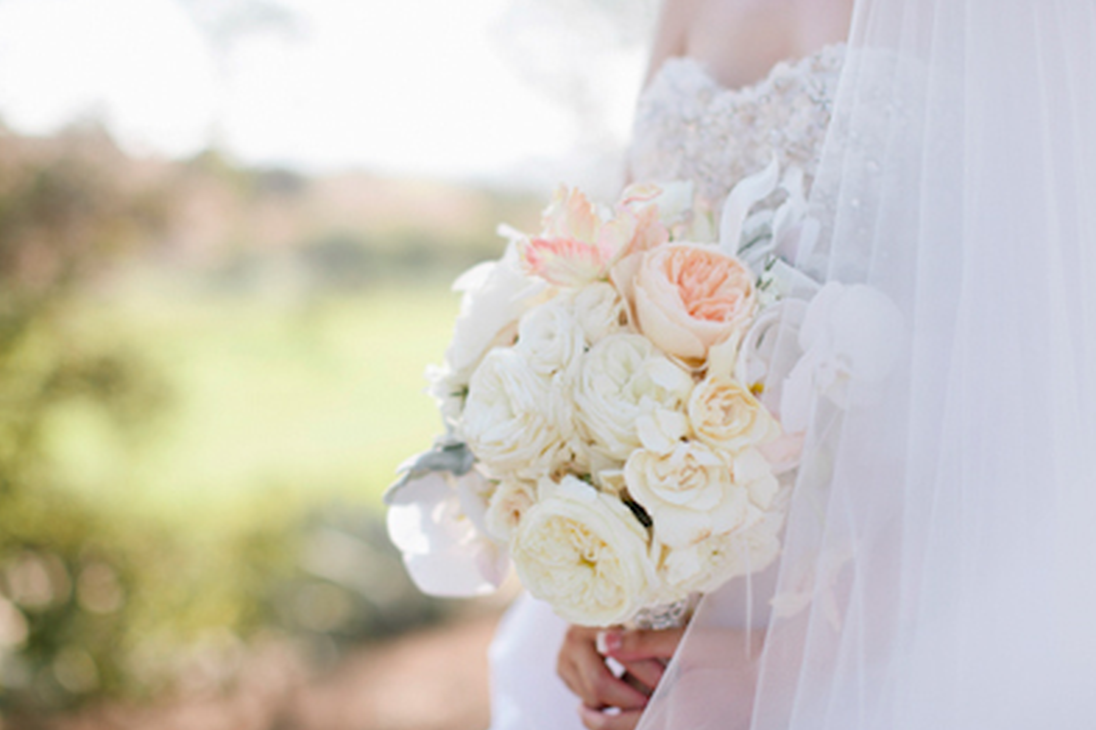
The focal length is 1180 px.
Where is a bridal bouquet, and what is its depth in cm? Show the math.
Location: (603, 413)
Endpoints: (542, 597), (681, 185)
Span in pixels = √((681 - 542)² + (597 - 185)²) = 435 px
Actual span ≈ 27.0 cm
Depth = focal length · actual span / span in pixels = 1180 · 27.0 / 435 = 73.2 cm
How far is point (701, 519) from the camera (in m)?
0.700
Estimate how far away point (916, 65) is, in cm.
78.4
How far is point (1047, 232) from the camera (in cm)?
73.1
